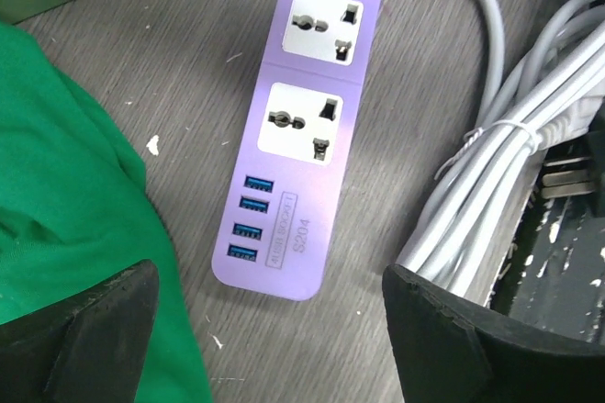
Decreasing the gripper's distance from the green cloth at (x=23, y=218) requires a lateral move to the left.
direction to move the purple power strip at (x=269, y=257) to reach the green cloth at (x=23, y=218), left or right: left
